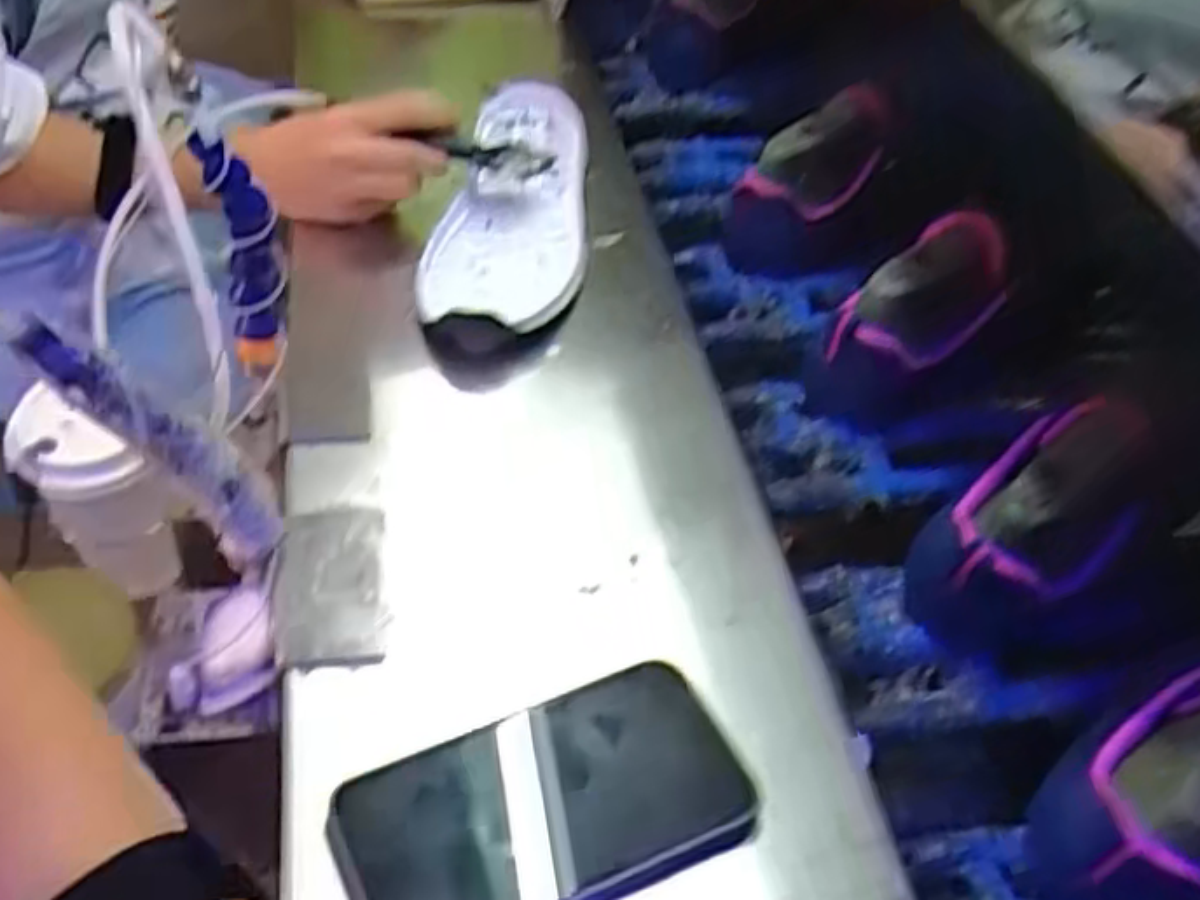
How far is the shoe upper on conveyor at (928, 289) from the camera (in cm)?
63.4
